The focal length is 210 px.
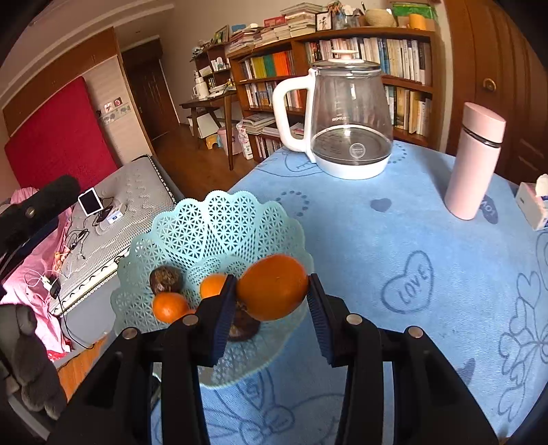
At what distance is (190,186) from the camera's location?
6.564 feet

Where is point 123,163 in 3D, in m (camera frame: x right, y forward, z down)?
(-2.498, 2.779, -1.049)

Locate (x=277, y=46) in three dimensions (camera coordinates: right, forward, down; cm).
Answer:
(3.4, 100.4, -116.9)

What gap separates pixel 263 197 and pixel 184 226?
0.12 meters

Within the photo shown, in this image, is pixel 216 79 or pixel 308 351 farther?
pixel 216 79

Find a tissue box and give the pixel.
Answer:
(534, 205)

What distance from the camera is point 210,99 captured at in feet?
5.21

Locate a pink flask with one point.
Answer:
(474, 160)

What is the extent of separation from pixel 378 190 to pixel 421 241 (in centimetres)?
10.6

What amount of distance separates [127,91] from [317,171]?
12.306 ft

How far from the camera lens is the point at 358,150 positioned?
0.28 meters

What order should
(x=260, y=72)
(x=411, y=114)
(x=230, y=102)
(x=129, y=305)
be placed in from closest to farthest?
(x=129, y=305), (x=411, y=114), (x=260, y=72), (x=230, y=102)

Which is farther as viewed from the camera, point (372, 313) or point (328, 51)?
point (328, 51)

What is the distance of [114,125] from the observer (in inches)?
95.26

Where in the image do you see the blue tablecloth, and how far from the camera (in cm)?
(393, 223), 23.9 cm

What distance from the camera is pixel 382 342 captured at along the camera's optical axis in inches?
2.64

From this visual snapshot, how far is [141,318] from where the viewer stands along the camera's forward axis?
7.04 inches

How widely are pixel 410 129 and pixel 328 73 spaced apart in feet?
2.71

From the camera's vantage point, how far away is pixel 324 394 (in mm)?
131

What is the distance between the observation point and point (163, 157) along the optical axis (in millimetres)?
2996

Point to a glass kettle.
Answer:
[349, 116]
